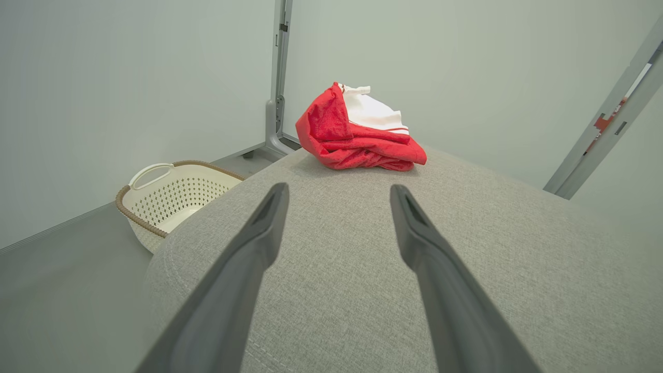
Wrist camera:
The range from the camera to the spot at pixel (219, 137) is 80.6 cm.
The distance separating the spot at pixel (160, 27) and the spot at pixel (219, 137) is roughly 33.0 cm.
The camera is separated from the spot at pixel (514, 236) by 30.7 cm.
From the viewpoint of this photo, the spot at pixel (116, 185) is 59.5 cm away.
